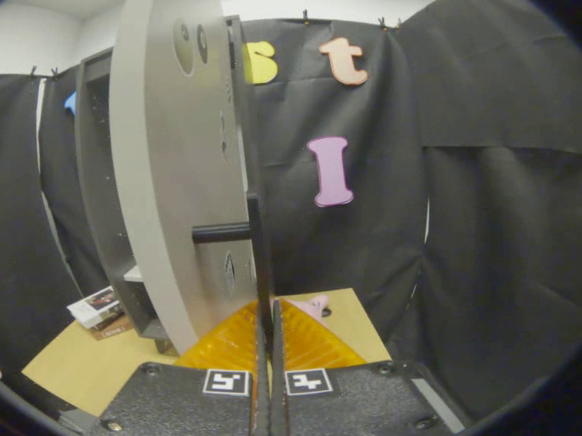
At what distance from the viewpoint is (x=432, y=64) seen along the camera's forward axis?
68.1cm

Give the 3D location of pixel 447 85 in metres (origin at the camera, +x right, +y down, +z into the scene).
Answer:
(0.597, -0.546, 0.668)

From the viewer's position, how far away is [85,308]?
0.598 meters

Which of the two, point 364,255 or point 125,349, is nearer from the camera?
point 125,349

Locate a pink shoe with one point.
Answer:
[316,305]

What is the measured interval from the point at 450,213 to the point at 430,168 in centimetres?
22.3

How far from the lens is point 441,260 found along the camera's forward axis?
0.941m

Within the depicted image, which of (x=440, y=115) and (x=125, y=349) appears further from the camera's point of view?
(x=440, y=115)

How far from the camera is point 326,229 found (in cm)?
99.3

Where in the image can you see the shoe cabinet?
(97, 179)

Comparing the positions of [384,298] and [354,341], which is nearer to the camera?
[354,341]

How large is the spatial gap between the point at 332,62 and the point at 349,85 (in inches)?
5.15

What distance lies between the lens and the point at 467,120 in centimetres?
65.2

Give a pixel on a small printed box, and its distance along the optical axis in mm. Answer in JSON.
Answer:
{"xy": [97, 307], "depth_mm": 618}

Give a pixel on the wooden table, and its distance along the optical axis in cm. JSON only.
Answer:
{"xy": [88, 367], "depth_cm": 43.3}

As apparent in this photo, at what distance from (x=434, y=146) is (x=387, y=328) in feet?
3.469

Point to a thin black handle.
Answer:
[255,232]

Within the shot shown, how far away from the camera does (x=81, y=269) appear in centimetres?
88.9

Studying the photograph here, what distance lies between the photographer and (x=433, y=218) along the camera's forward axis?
96.3 centimetres

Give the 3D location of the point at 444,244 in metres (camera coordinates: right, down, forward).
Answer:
(0.651, 0.130, 0.917)

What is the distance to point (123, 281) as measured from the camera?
1.622ft

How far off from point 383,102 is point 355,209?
518mm
